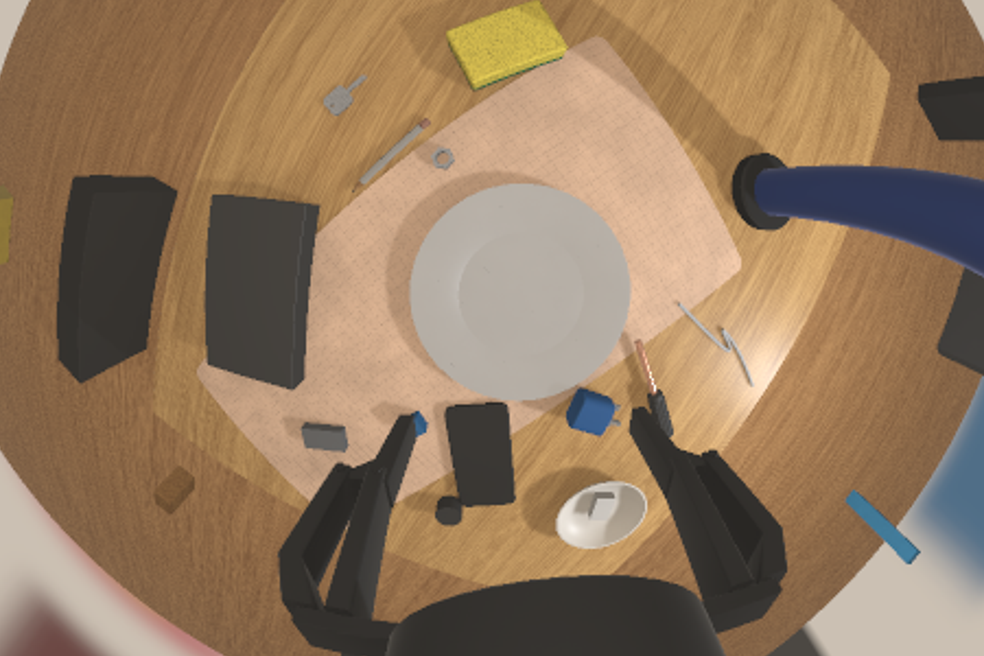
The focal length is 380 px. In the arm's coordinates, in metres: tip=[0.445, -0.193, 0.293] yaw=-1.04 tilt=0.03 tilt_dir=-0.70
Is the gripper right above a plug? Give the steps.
Plug: at (591, 412)
Spot straight below the gripper: (505, 317)
Offset right in the image ≈ 0.087 m
Offset up in the image ≈ -0.097 m
Image right, in the arm's axes = (cos(yaw), sin(yaw)) = (cos(-1.04), sin(-1.04)) = (0.506, -0.862)
Image up, in the arm's axes = (-sin(yaw), cos(yaw)) = (0.862, 0.506)
Move = offset right × image right + offset up × image up = 0.087 × (0.506, -0.862) + (-0.097) × (0.862, 0.506) = (-0.040, -0.124) m
Target = tip + move = (0.445, -0.193) + (-0.040, -0.124) = (0.405, -0.317) m
Distance to move = √((-0.040)² + (-0.124)²) = 0.130 m
Lined up (within 0.02 m)? 0.130 ≥ 0.02, so no
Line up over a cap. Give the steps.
Cap: at (449, 510)
Spot straight below the gripper: (505, 317)
Offset right in the image ≈ -0.075 m
Offset up in the image ≈ -0.237 m
Image right, in the arm's axes = (cos(yaw), sin(yaw)) = (cos(-1.04), sin(-1.04)) = (0.506, -0.862)
Image up, in the arm's axes = (-sin(yaw), cos(yaw)) = (0.862, 0.506)
Move = offset right × image right + offset up × image up = -0.075 × (0.506, -0.862) + (-0.237) × (0.862, 0.506) = (-0.242, -0.055) m
Target = tip + move = (0.445, -0.193) + (-0.242, -0.055) = (0.203, -0.248) m
Distance to move = √((-0.242)² + (-0.055)²) = 0.248 m
Already lined up (within 0.02 m)? 0.248 ≥ 0.02, so no
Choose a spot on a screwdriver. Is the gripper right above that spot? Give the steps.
Screwdriver: at (654, 394)
Spot straight below the gripper: (505, 317)
Offset right in the image ≈ 0.166 m
Offset up in the image ≈ -0.092 m
Image right, in the arm's axes = (cos(yaw), sin(yaw)) = (cos(-1.04), sin(-1.04)) = (0.506, -0.862)
Image up, in the arm's axes = (-sin(yaw), cos(yaw)) = (0.862, 0.506)
Move = offset right × image right + offset up × image up = 0.166 × (0.506, -0.862) + (-0.092) × (0.862, 0.506) = (0.005, -0.190) m
Target = tip + move = (0.445, -0.193) + (0.005, -0.190) = (0.450, -0.383) m
Distance to move = √(0.005² + (-0.190)²) = 0.190 m
Lined up (within 0.02 m)? 0.190 ≥ 0.02, so no
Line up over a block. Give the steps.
Block: at (324, 436)
Spot straight below the gripper: (505, 317)
Offset right in the image ≈ -0.216 m
Offset up in the image ≈ -0.133 m
Image right, in the arm's axes = (cos(yaw), sin(yaw)) = (cos(-1.04), sin(-1.04)) = (0.506, -0.862)
Image up, in the arm's axes = (-sin(yaw), cos(yaw)) = (0.862, 0.506)
Move = offset right × image right + offset up × image up = -0.216 × (0.506, -0.862) + (-0.133) × (0.862, 0.506) = (-0.224, 0.119) m
Target = tip + move = (0.445, -0.193) + (-0.224, 0.119) = (0.221, -0.074) m
Distance to move = √((-0.224)² + 0.119²) = 0.254 m
Already lined up (within 0.02 m)? 0.254 ≥ 0.02, so no
